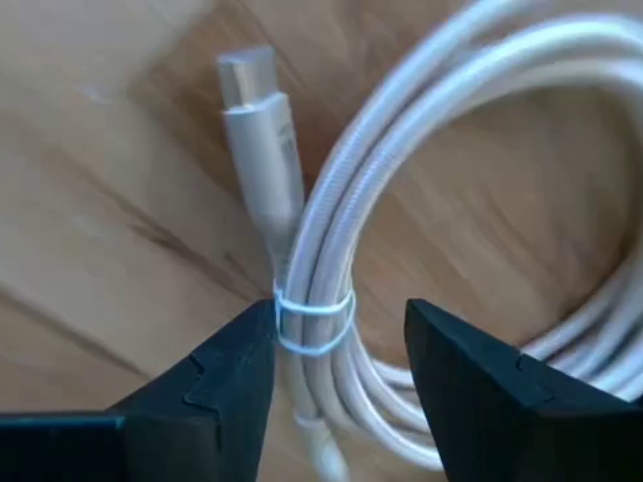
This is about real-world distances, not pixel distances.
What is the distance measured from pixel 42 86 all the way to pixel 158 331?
0.070 metres

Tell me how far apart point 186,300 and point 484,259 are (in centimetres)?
9.6

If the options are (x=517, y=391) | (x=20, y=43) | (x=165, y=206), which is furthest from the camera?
(x=165, y=206)

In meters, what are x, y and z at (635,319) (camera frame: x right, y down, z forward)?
(0.105, 0.026, 0.149)

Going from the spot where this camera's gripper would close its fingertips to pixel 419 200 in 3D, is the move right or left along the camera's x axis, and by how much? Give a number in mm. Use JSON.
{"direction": "right", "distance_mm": 22}

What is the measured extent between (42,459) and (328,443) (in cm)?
12.2

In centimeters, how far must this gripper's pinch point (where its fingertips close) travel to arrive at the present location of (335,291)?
1.1

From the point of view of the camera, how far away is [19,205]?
0.100 meters

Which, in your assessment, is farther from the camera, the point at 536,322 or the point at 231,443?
the point at 536,322

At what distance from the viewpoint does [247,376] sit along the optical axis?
72 millimetres

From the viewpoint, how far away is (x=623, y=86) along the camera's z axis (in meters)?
0.110

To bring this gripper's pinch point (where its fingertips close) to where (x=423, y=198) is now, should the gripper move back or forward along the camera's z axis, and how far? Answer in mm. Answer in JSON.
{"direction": "forward", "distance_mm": 20}

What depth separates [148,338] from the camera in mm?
124

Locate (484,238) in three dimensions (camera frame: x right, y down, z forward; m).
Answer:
(0.052, -0.001, 0.142)

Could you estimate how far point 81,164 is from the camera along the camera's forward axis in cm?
9.9

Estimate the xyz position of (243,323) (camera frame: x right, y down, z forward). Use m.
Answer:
(-0.016, 0.017, 0.088)

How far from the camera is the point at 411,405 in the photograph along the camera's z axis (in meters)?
0.143

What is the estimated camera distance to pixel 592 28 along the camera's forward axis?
0.319ft

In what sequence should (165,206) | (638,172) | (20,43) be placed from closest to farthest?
(20,43)
(165,206)
(638,172)

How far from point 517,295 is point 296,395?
8.7 cm

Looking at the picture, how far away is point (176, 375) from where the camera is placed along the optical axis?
6.6 cm

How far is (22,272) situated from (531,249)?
0.153 meters

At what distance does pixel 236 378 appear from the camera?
0.066m

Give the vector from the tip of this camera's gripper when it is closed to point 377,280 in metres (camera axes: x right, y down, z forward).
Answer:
(0.011, -0.006, 0.028)

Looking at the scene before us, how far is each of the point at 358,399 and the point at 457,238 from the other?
5.8 cm

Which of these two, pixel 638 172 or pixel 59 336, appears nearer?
pixel 59 336
